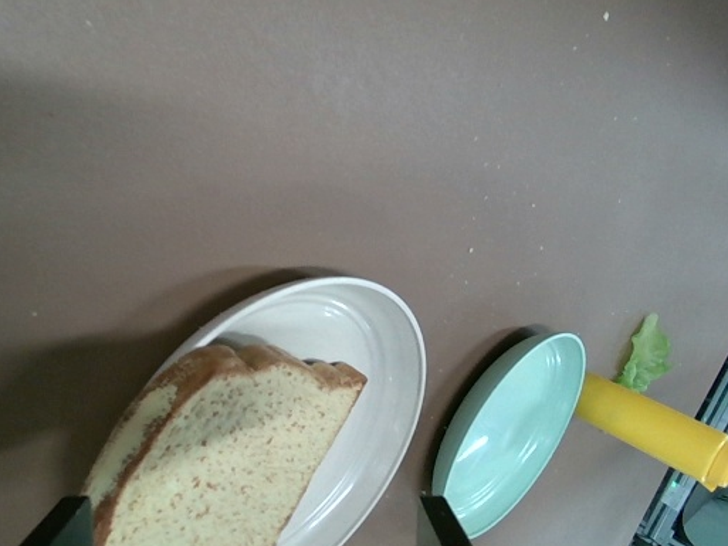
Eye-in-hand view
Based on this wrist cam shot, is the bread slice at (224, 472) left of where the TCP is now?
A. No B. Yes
B.
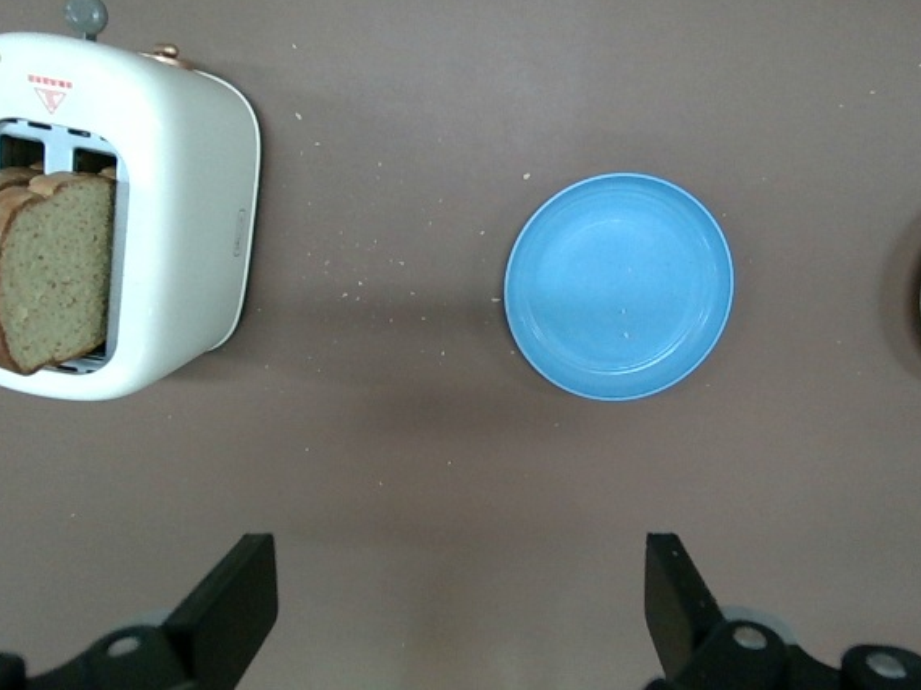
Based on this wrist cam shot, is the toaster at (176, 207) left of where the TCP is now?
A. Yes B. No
A.
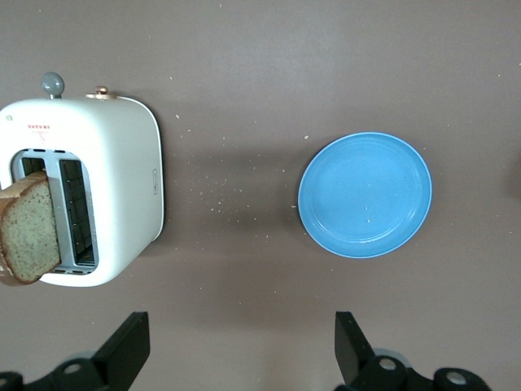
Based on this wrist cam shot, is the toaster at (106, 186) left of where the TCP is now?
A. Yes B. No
A.
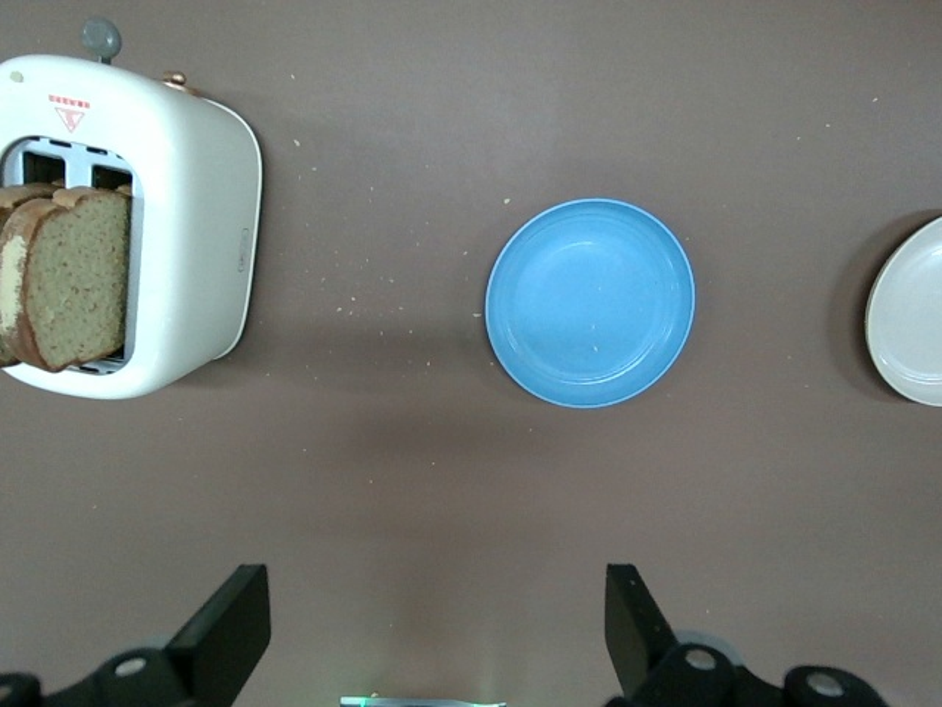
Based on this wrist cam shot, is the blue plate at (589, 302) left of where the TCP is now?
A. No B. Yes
A.
